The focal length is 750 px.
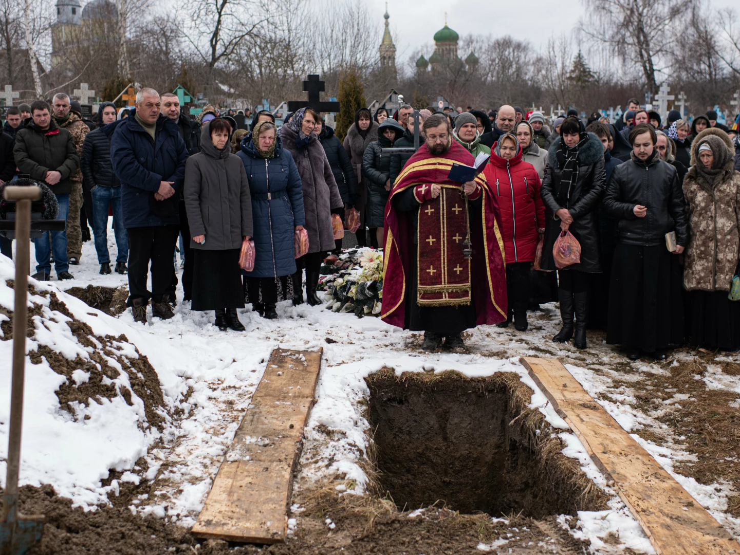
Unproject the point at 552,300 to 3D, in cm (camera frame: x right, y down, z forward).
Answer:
(182, 23, 744)

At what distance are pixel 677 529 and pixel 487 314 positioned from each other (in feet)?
9.45

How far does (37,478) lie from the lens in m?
3.26

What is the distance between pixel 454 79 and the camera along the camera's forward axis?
181 ft

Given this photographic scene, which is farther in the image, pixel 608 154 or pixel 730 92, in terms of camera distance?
pixel 730 92

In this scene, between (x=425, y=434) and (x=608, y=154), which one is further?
(x=608, y=154)

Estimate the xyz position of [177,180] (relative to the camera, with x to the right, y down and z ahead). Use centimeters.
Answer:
(-168, -85, 655)

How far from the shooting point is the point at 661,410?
16.7 ft

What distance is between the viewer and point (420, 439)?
5.33 meters

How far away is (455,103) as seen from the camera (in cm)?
4501

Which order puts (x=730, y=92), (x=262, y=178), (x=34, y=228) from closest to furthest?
(x=34, y=228) < (x=262, y=178) < (x=730, y=92)

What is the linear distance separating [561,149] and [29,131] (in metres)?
5.57

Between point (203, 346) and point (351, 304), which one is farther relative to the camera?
point (351, 304)

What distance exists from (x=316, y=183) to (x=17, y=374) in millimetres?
5116

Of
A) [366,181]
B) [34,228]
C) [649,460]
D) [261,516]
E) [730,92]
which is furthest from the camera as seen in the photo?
[730,92]

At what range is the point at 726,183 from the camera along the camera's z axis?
6138 mm

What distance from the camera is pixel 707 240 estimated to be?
20.2ft

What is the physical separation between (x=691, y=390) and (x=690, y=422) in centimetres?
71

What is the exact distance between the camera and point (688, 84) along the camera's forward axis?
41.3m

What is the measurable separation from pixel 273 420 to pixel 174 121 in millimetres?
3502

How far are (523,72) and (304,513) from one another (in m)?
56.8

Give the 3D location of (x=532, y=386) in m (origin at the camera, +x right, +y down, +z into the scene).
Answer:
(1.14, 0.76, 5.22)

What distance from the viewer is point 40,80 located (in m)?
27.2
